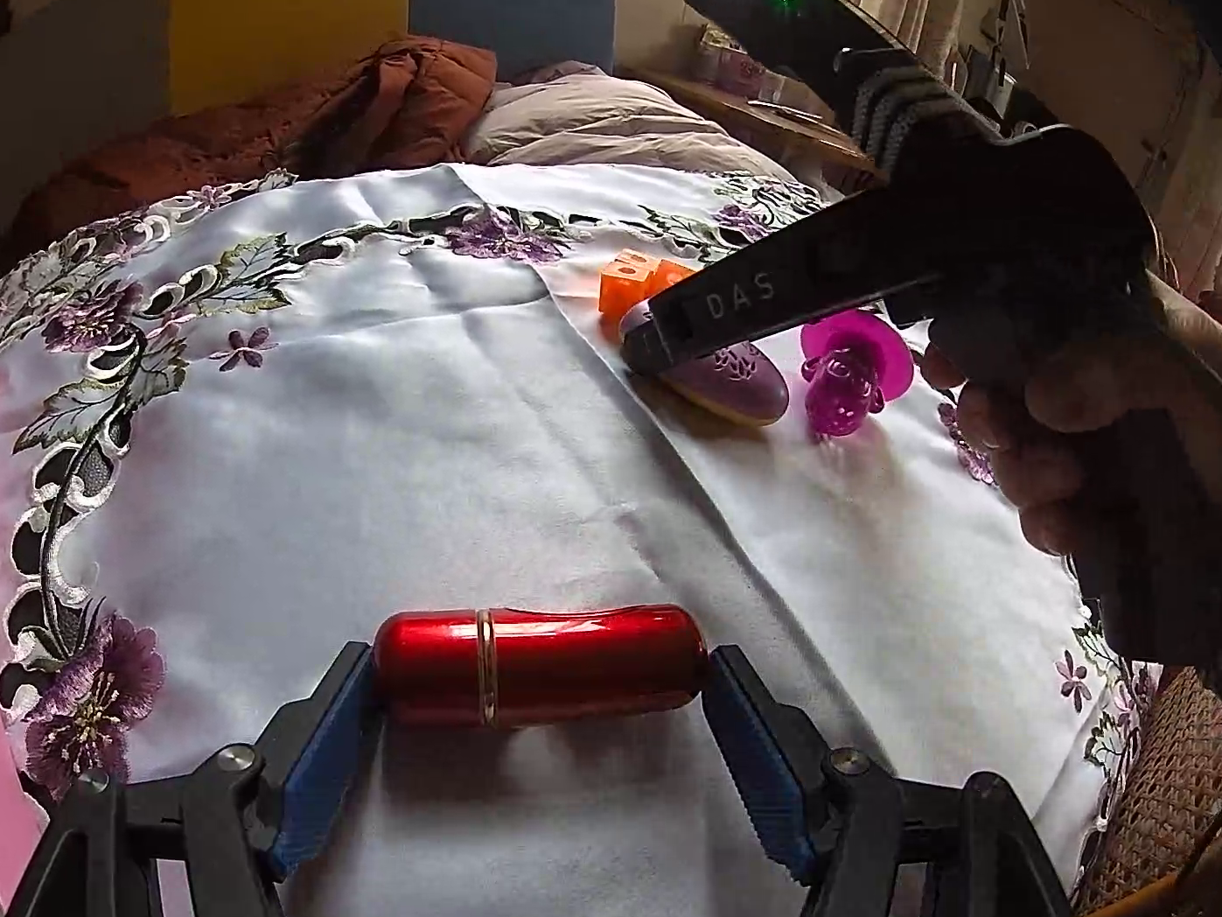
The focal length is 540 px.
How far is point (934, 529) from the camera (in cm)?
17.9
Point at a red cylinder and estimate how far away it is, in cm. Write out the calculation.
Location: (472, 666)
Endpoints: (539, 613), (542, 723)
Size in pixels = sqrt((542 - 539)^2 + (723 - 613)^2) = 110 px
Actual size ≈ 2.3 cm
Depth = focal length * actual size / size in pixels = 540 * 2.3 / 110 = 11.3 cm
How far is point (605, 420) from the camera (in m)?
0.186
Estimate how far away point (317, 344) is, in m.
0.189
